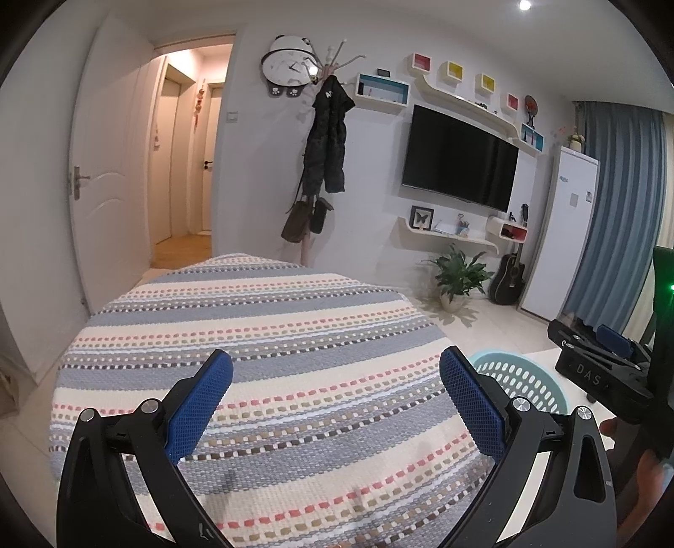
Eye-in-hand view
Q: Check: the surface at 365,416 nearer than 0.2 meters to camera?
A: no
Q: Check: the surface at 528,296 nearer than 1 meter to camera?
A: no
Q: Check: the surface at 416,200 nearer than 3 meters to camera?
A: yes
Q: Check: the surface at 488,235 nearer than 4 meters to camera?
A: yes
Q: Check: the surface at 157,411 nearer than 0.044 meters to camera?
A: no
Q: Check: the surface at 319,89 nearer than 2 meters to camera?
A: yes
